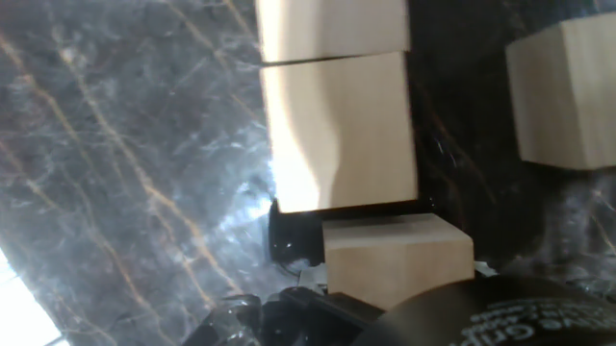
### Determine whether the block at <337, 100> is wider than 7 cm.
No.

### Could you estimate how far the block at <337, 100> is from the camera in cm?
Around 17.6 cm.

